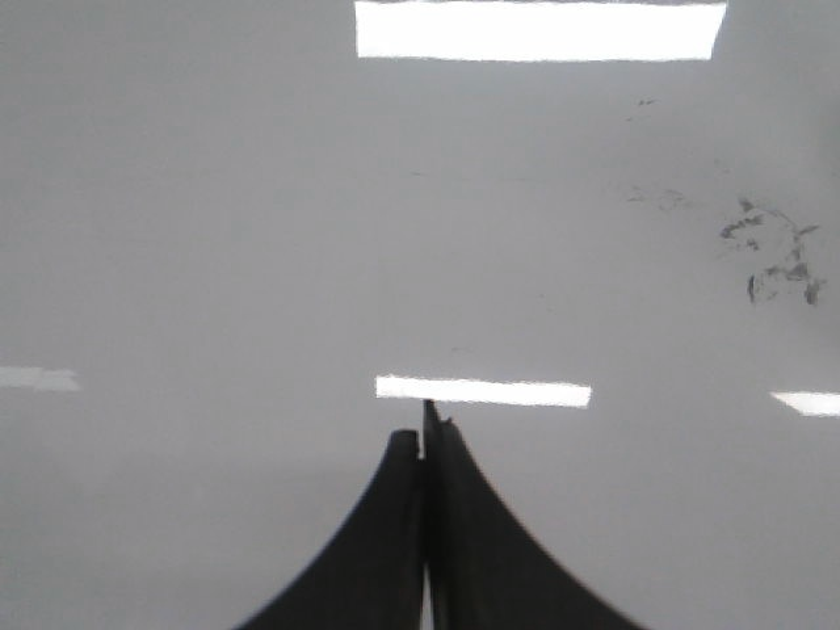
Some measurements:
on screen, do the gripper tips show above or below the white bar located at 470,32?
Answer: The gripper tips appear below the white bar located at 470,32 in the picture.
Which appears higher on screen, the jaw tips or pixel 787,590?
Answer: In the picture, the jaw tips appear higher than pixel 787,590.
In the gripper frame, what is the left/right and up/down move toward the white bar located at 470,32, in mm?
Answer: Shift 26 mm to the right and 84 mm up.
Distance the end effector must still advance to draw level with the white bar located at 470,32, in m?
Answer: Close to 0.31 m.
